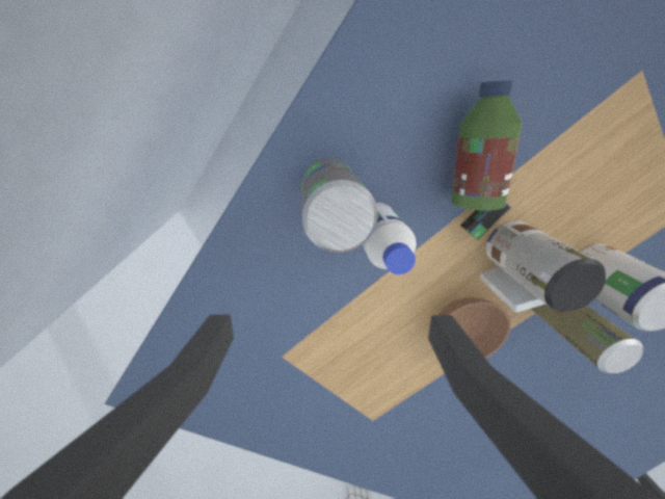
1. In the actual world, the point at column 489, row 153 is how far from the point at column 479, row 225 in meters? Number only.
0.11
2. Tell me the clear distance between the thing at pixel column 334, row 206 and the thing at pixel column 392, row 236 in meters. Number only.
0.02
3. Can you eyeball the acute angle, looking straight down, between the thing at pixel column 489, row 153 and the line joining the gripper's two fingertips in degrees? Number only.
87
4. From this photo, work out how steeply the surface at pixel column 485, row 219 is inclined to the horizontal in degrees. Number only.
1
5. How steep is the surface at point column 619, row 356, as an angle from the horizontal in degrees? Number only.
0
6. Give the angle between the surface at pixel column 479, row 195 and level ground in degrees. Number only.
29
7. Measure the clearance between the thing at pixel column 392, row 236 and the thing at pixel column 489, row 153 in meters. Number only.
0.06
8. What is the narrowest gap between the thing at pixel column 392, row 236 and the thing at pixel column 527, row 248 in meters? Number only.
0.13
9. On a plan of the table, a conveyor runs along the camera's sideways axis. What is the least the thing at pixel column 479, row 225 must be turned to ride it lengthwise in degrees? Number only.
51
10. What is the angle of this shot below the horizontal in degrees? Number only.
64
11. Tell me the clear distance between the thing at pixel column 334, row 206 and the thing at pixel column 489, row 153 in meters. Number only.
0.11
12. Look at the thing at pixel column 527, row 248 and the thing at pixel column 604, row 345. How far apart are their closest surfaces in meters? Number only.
0.07
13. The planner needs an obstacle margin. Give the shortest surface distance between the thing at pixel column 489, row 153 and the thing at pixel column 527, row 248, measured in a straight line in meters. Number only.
0.05
